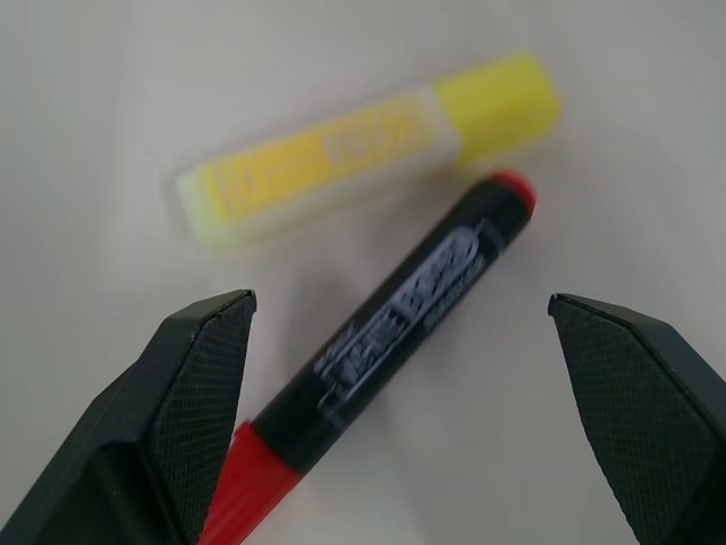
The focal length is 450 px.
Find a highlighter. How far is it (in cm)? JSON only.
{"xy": [241, 198], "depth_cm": 12.0}
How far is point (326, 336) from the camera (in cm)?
12.3
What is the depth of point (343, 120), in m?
0.127
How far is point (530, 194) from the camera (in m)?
0.123
